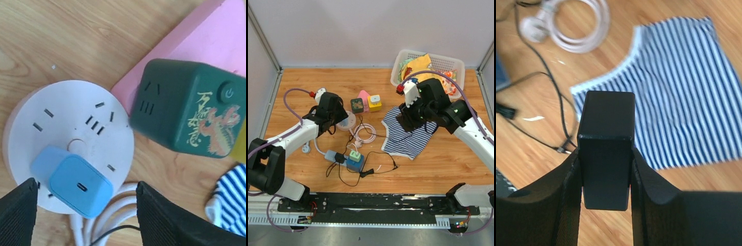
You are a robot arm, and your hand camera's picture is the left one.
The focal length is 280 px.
What's the camera depth reading for the dark green cube socket seen at (189, 114)? Answer in inches. -> 6.7 in
Give me the width of the blue charger plug seen at (72, 183), please. Answer in inches. -> 1.1 in
Can you estimate how long the blue charger plug seen at (72, 183) is? Answer in inches. -> 2.2 in
